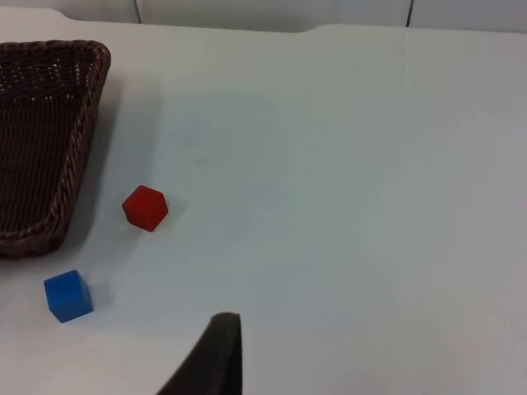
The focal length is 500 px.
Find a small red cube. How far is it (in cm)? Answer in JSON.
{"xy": [146, 208], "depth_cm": 47.9}
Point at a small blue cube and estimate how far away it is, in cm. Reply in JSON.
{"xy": [68, 295], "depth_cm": 41.6}
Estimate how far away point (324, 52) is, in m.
0.687
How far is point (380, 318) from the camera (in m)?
0.426
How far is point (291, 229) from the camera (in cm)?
49.1
